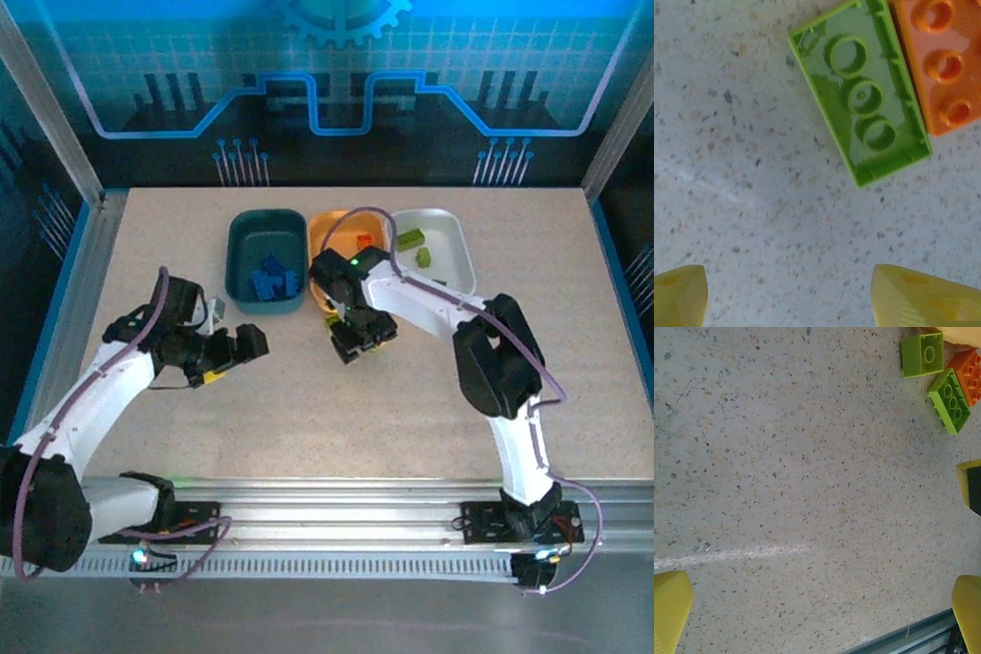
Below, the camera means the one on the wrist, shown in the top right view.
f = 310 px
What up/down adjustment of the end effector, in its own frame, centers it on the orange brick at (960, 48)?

63mm up

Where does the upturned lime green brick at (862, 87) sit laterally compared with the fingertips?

26mm right

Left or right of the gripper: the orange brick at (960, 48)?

Right

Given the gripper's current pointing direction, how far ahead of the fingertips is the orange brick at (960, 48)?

~34mm

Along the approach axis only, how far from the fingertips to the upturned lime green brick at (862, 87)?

~40mm

